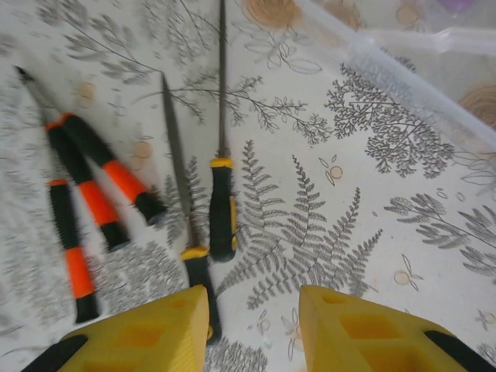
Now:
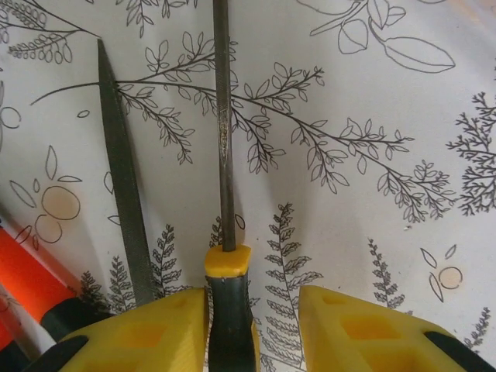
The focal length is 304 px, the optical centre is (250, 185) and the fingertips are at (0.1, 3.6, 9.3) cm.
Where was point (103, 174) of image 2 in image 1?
[163, 134]
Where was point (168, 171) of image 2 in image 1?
[193, 129]
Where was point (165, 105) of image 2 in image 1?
[191, 99]
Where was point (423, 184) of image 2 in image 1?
[315, 125]
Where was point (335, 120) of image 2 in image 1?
[269, 99]
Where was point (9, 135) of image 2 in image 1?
[121, 119]
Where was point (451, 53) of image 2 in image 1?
[319, 64]
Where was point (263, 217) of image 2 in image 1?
[239, 147]
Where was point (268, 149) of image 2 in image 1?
[239, 115]
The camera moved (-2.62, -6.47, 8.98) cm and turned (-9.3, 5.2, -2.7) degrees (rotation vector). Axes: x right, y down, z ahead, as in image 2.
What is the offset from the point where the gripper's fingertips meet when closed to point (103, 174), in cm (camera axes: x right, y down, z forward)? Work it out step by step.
Match in image 1: (163, 134)
Lens distortion: small
Without the rotation = (163, 134) rotated by (9.3, -5.2, 2.7) degrees = (132, 74)
Shift in y = 74 - 174 = -100 px
Pixels from centre = 74 - 185 = -111 px
Depth = (focal length × move down - pixels from centre × move ahead) / shift = (304 × (-6.47) - (-111) × 8.98) / (-100) = (-1966.88 - (-996.78)) / (-100) = -970.1 / (-100) = 9.7 cm
Right of the camera = (x - centre x) × depth / focal length = (103 - 250) × 9.7 / 304 = -4.7 cm
Down from the camera = (y - centre y) × depth / focal length = (174 - 185) × 9.7 / 304 = -0.4 cm
From the fingertips = (right, down, depth) - fingertips = (-4.7, -0.4, 9.7) - (0.1, 3.6, 9.3) = (-4.8, -4.0, 0.4) cm
Is that point where the fingertips would close? no
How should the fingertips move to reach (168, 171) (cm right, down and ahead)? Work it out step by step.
Match in image 1: (193, 129)
Lens distortion: small
Without the rotation = (193, 129) rotated by (9.3, -5.2, 2.7) degrees = (165, 71)
Shift in y = 71 - 171 = -100 px
Pixels from centre = 71 - 185 = -114 px
Depth = (focal length × move down - pixels from centre × move ahead) / shift = (304 × (-6.47) - (-114) × 8.98) / (-100) = (-1966.88 - (-1023.72)) / (-100) = -943.16 / (-100) = 9.4 cm
Right of the camera = (x - centre x) × depth / focal length = (168 - 250) × 9.4 / 304 = -2.5 cm
Down from the camera = (y - centre y) × depth / focal length = (171 - 185) × 9.4 / 304 = -0.4 cm
From the fingertips = (right, down, depth) - fingertips = (-2.5, -0.4, 9.4) - (0.1, 3.6, 9.3) = (-2.6, -4.0, 0.1) cm
Is that point where the fingertips would close? no
